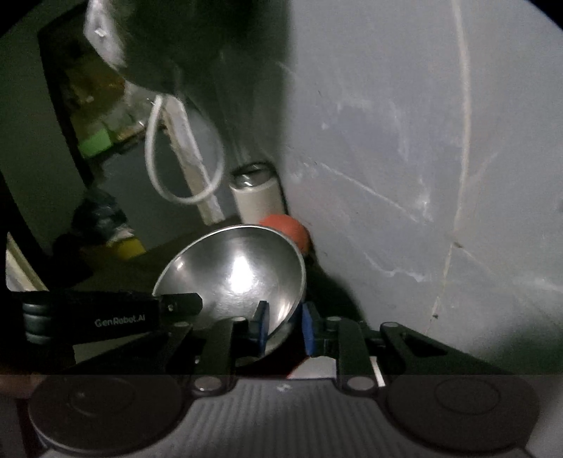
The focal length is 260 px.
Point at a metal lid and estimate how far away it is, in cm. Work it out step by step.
Pixel: (251, 175)
Edge pixels: (230, 180), (273, 170)
Apparent size = √((273 − 230)² + (180 − 170)²) = 44 px
Physical size ≈ 6.0 cm
Distance from the camera = focal length × physical size ÷ apparent size = 260 × 6.0 ÷ 44 = 35.5 cm
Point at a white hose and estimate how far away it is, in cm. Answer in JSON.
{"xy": [155, 113], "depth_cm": 43.0}
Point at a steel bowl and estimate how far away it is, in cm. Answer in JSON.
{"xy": [241, 266], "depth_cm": 22.3}
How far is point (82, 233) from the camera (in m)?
1.278
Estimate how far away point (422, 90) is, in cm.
8.5
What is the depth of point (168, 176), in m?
0.916
